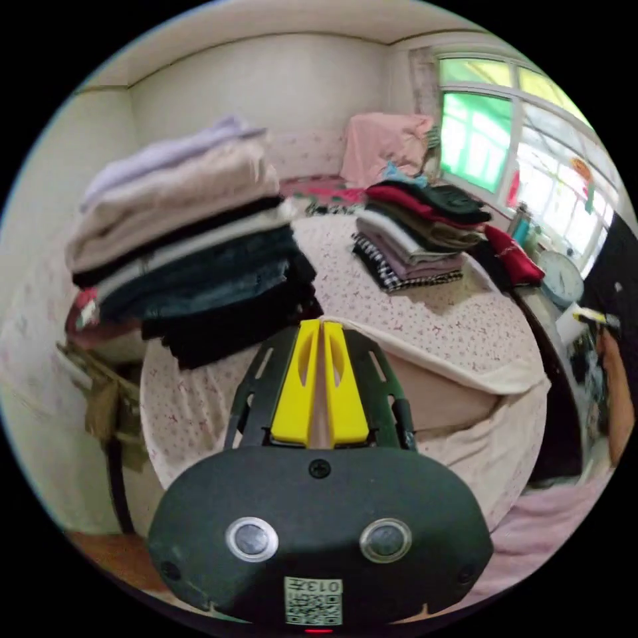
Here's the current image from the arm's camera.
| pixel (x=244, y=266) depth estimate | 31.0 centimeters. |
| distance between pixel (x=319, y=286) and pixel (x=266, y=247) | 32.8 centimeters. |
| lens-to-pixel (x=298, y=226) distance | 90.9 centimeters. |
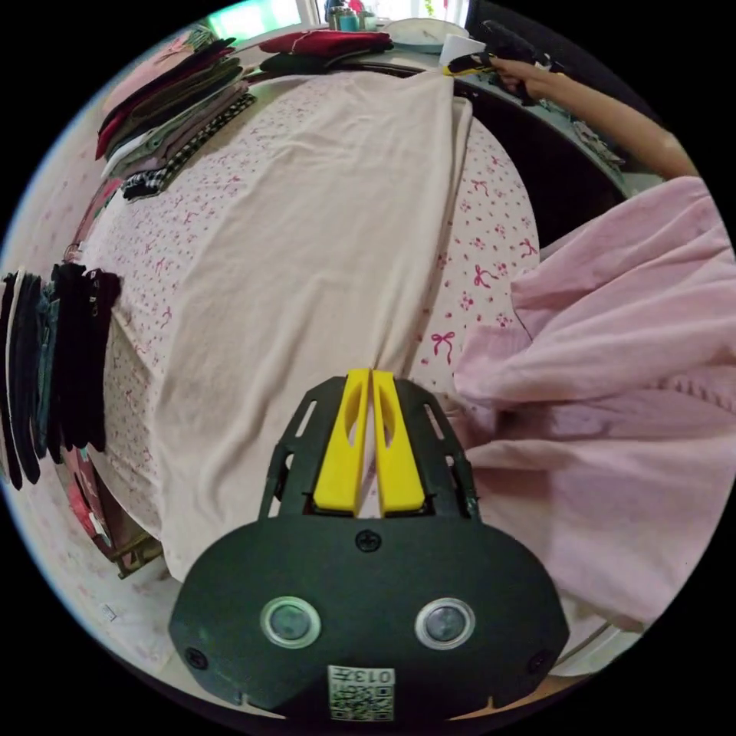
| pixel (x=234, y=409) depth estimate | 22.6 centimeters. |
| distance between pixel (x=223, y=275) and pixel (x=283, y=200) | 13.7 centimeters. |
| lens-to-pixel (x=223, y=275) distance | 23.8 centimeters. |
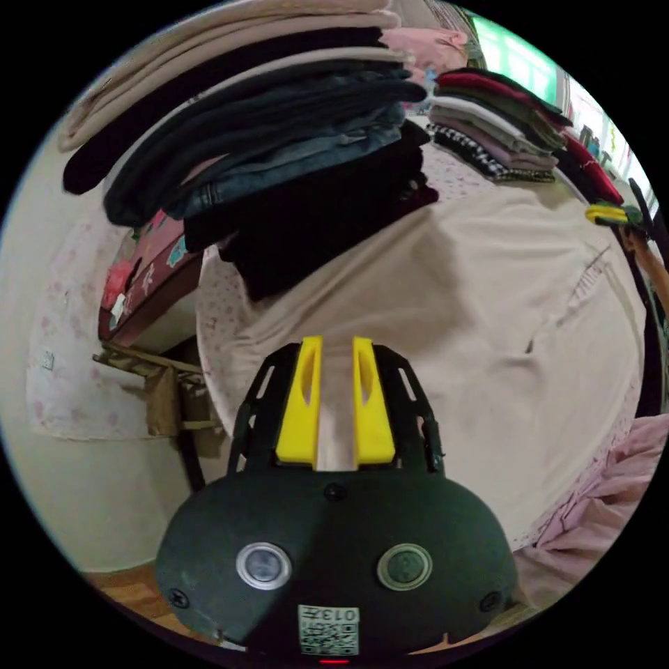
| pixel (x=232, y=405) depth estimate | 31.5 centimeters. |
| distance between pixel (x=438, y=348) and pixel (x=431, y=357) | 1.8 centimeters. |
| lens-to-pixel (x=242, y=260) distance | 26.5 centimeters. |
